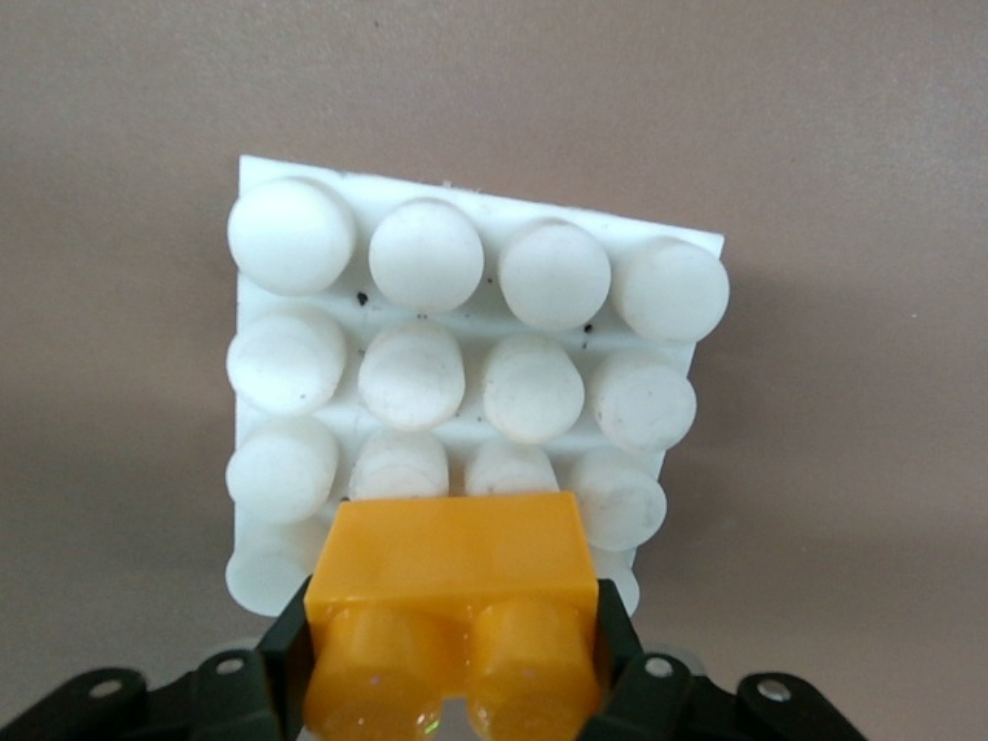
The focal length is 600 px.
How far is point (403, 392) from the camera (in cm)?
15.1
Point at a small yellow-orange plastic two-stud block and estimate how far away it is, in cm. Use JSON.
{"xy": [443, 598], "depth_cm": 12.5}
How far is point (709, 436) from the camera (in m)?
0.192
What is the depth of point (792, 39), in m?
0.154
